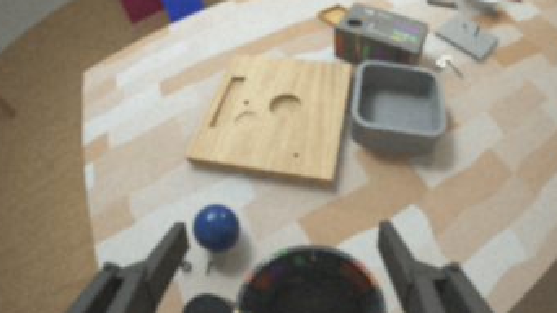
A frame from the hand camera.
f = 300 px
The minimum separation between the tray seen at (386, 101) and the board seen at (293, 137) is 11 mm.
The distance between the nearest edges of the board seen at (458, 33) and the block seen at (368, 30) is 71 mm.
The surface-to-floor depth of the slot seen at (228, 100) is 10 mm.
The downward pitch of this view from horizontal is 58°.
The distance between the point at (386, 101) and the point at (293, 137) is 156 mm.
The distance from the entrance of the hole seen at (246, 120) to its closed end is 5 mm.
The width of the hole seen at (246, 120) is 34 mm.
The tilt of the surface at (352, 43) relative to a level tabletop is 90°.
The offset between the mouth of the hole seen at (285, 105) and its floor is 13 mm.
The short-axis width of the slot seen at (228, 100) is 25 mm.
